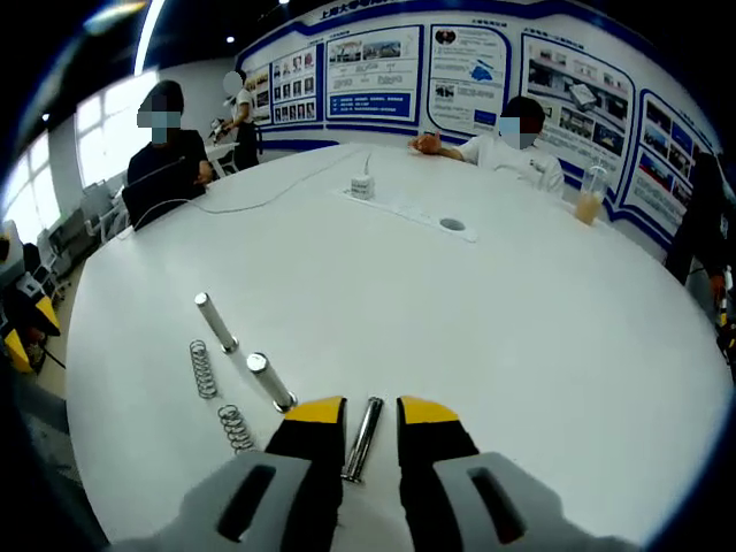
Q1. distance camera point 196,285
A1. 0.233 m.

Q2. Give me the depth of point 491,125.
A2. 1.450 m.

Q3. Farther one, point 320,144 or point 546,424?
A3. Point 320,144.

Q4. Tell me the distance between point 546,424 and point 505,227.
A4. 0.339 m.

